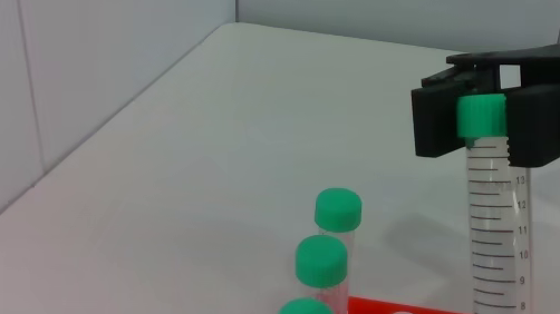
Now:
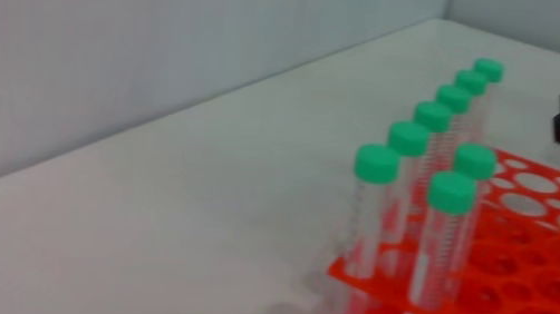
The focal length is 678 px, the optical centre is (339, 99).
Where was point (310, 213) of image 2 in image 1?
out of view
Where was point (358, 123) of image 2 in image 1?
[157, 255]
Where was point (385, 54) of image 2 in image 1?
[174, 103]
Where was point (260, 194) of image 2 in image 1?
out of view
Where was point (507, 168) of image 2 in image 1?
out of view
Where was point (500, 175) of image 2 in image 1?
out of view
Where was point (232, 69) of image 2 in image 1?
out of view
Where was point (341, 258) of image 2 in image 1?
out of view
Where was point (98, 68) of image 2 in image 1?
out of view
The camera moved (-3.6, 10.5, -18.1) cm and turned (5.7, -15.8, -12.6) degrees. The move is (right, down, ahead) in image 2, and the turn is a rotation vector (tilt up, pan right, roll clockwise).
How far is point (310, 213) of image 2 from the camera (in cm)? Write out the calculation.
Match in image 1: out of view, so can't triangulate
Estimated depth: about 47.1 cm
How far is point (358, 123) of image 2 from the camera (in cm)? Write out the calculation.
Match in image 1: (157, 255)
Lens distortion: small
Corrected for the turn = (157, 255) rotated by (-5.7, 15.8, 12.6) degrees = (309, 297)
Disparity in y = 297 - 123 = 174 px
Pixels from centre = 297 - 99 = 198 px
Depth = (focal length * move down - pixels from centre * move ahead) / disparity = (678 * 10.5 - 198 * (-18.1)) / 174 = (7119 - (-3583.8)) / 174 = 10702.8 / 174 = 61.5 cm
